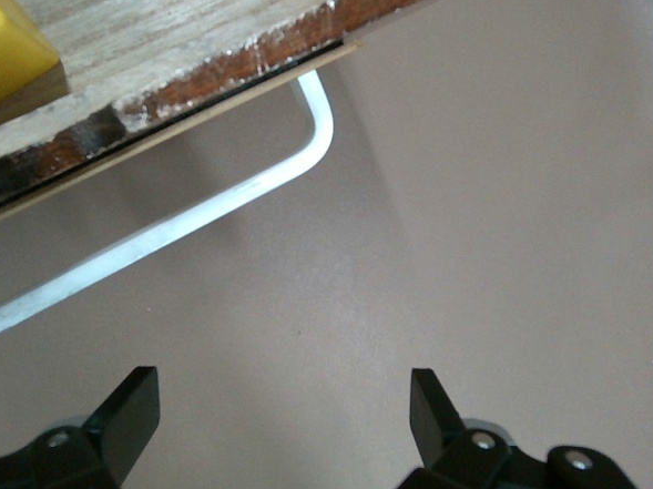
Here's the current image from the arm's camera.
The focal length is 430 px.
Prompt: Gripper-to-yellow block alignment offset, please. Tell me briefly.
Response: 2.9 inches left and 4.5 inches up, roughly.

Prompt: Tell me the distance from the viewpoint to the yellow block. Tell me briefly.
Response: Its depth is about 4.6 inches.

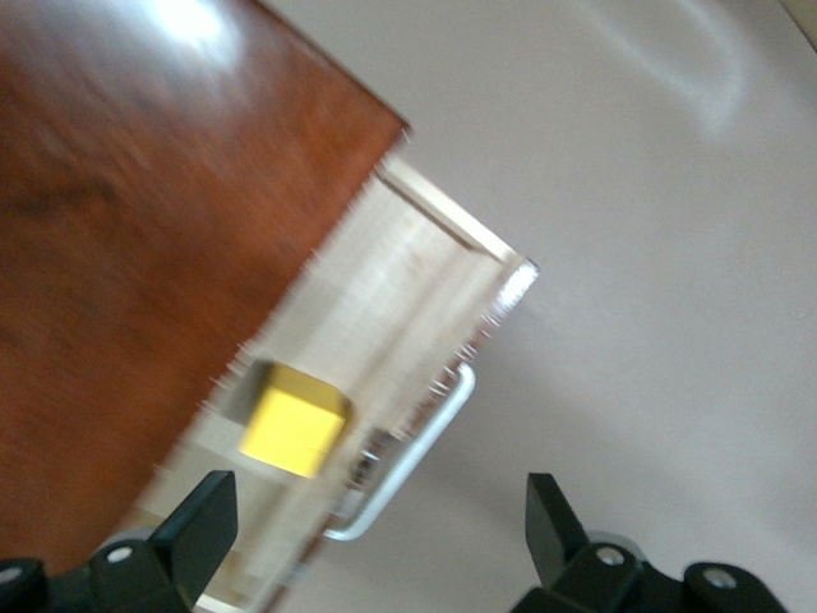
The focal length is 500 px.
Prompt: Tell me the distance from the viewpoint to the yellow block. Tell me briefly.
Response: Its depth is about 12.8 inches.

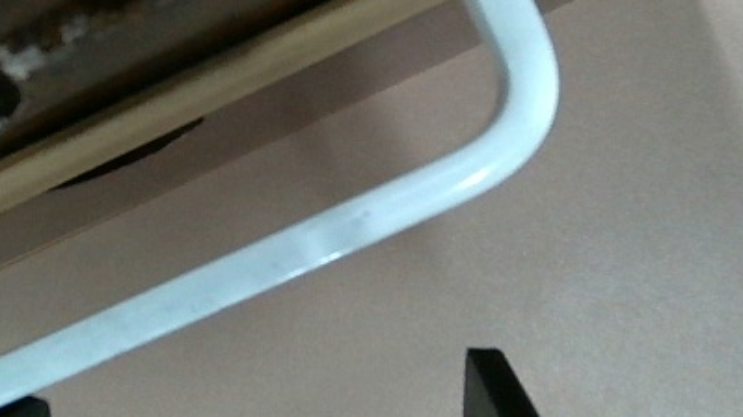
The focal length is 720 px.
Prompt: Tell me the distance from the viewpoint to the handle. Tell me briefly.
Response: Its depth is about 4.1 inches.

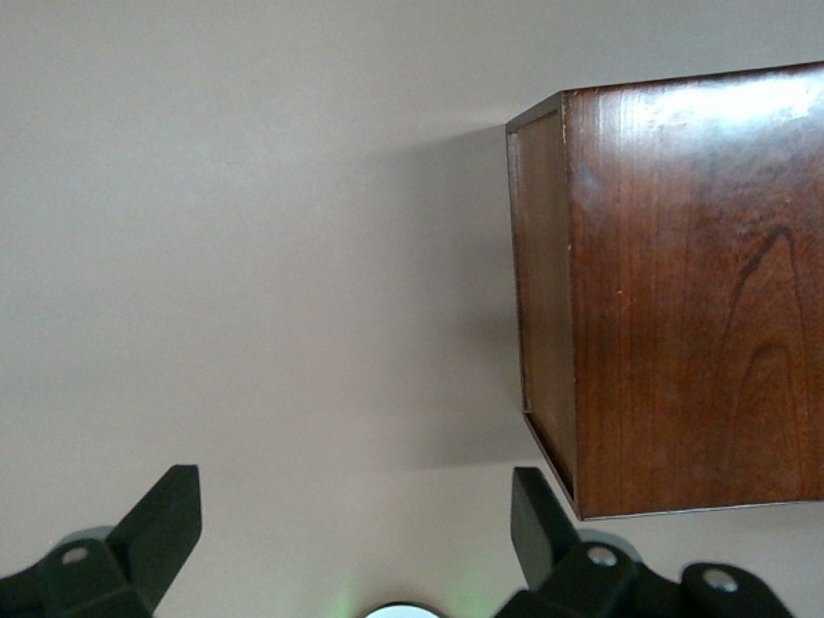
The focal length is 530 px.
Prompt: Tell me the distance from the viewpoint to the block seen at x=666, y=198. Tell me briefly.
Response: Its depth is about 15.3 inches.

